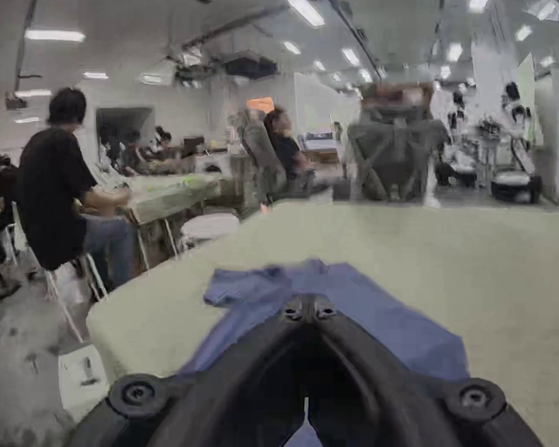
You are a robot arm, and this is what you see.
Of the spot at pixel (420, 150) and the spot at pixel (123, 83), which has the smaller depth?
spot at pixel (420, 150)
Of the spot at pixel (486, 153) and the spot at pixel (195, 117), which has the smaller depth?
spot at pixel (486, 153)
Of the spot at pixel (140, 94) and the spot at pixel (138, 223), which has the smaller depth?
spot at pixel (138, 223)
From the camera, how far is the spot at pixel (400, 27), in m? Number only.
5.07
